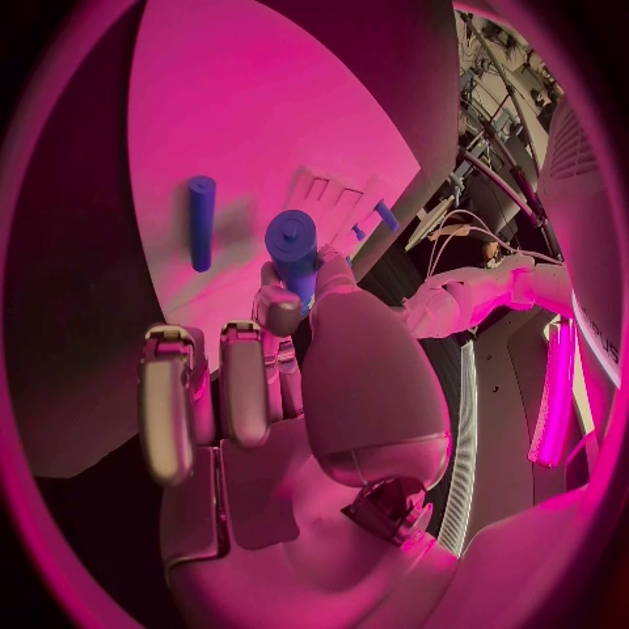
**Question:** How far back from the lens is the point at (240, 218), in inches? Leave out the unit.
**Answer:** 4.5

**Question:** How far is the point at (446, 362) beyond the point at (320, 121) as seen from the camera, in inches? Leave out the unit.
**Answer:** 65.1

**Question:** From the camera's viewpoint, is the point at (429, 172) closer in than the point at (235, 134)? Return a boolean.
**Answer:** False

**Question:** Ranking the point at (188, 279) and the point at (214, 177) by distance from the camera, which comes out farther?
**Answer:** point at (188, 279)

